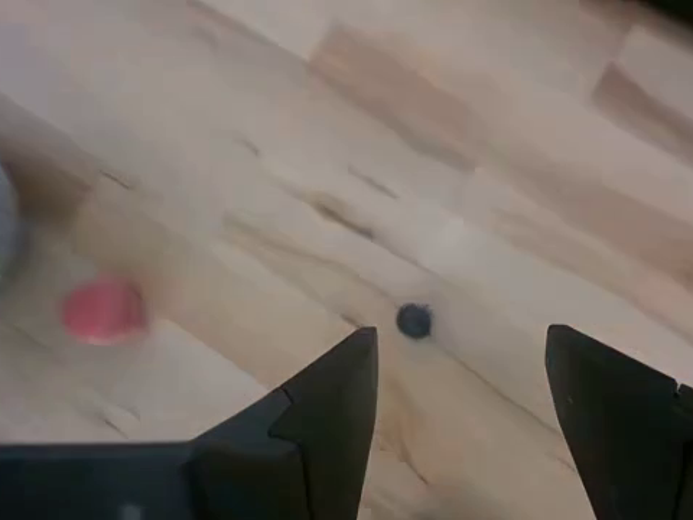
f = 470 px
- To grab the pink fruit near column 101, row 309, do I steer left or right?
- left
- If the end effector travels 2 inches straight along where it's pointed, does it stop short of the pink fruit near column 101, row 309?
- yes
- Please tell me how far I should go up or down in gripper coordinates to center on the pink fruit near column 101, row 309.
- down: 1.3 inches
